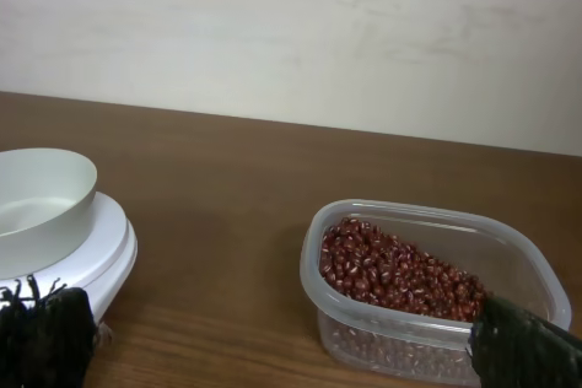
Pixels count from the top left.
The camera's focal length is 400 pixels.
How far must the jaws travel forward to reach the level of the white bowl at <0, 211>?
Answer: 20.6cm
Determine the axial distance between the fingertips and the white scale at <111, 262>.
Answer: 16.9cm
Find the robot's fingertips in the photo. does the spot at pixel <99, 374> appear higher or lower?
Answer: lower
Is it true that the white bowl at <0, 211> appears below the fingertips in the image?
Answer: no
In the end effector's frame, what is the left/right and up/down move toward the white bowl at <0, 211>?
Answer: 23.9cm left, 9.8cm down
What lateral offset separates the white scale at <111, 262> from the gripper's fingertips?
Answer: 13.5cm left
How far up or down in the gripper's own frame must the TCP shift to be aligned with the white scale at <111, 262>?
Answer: 11.9cm down
